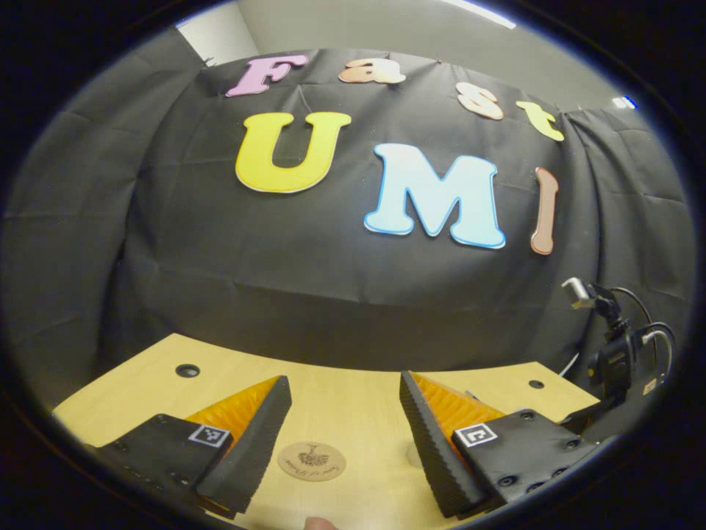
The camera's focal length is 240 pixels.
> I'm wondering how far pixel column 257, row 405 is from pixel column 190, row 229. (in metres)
Close to 0.702 m.
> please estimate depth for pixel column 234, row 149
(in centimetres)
62.0 cm or so.
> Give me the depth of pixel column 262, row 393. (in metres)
That's 0.108 m.
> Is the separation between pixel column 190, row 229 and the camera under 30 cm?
no
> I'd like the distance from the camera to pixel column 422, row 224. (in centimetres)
Estimated at 62.8 cm.
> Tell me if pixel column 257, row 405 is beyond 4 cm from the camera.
yes
